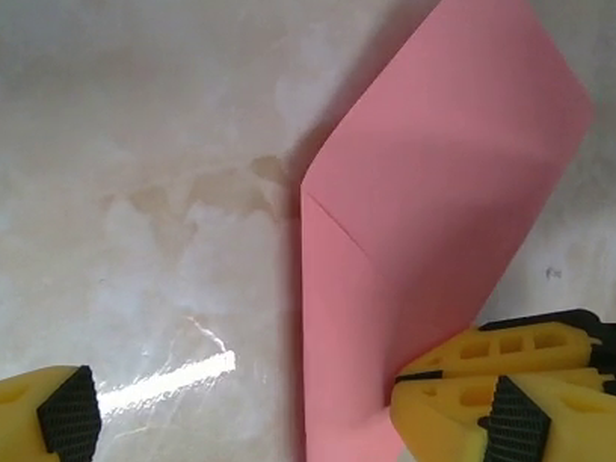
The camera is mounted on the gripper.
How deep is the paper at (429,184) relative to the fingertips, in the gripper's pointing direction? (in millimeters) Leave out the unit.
121
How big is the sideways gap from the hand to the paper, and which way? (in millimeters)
48 to the right
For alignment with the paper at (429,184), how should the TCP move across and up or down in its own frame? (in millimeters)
48 to the right, then 22 down
